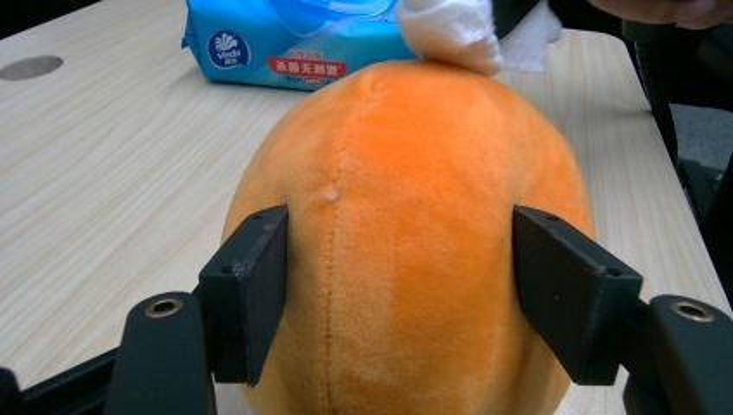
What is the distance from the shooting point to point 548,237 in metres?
0.073

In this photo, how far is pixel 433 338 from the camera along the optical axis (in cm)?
7.3

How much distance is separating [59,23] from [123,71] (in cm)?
17.0

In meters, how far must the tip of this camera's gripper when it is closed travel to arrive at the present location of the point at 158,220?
0.155

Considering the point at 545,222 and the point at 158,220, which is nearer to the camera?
the point at 545,222

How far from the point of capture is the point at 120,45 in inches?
14.50

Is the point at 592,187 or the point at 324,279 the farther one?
the point at 592,187

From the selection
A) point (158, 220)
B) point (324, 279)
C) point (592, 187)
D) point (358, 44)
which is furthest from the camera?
point (358, 44)

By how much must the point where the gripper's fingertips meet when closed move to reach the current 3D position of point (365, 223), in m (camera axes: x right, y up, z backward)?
(-0.010, 0.004, 0.037)

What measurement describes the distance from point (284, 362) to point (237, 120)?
0.230m

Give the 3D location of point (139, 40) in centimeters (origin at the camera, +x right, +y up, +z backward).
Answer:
(-23.0, 16.9, -37.7)

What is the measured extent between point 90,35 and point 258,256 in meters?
0.457

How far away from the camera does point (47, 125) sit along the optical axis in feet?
0.888

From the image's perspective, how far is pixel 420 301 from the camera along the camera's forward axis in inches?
2.88

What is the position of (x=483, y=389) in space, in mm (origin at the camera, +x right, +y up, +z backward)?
(23, -36, -75)

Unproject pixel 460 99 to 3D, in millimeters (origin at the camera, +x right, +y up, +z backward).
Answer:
(23, 27, -93)

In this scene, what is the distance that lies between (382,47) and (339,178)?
21.1cm

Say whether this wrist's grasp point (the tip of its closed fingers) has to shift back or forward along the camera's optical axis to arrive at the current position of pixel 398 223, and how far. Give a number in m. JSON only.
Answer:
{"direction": "back", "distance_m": 0.037}

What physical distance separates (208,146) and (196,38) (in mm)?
97

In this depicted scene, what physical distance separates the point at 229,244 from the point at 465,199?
0.049 m

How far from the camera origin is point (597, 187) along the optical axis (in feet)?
0.742

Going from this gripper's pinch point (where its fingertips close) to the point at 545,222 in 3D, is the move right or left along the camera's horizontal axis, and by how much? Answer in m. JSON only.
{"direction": "right", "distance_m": 0.028}

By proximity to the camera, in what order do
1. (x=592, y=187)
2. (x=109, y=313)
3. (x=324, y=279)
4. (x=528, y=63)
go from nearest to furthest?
(x=324, y=279)
(x=528, y=63)
(x=109, y=313)
(x=592, y=187)

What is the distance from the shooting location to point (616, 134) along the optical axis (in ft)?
0.873

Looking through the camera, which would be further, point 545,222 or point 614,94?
point 614,94

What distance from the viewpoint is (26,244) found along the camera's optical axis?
0.634 feet

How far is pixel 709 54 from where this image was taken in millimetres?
293
